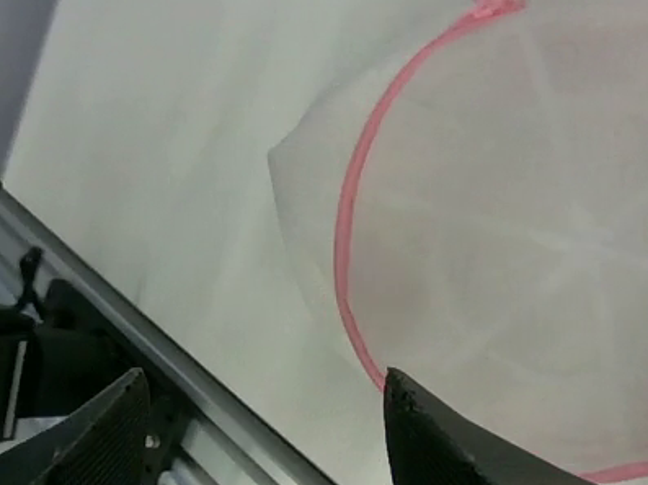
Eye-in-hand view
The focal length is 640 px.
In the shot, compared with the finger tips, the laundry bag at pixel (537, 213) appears higher.
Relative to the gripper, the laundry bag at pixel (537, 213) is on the right.
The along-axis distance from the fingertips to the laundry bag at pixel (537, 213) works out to 12.6 cm.
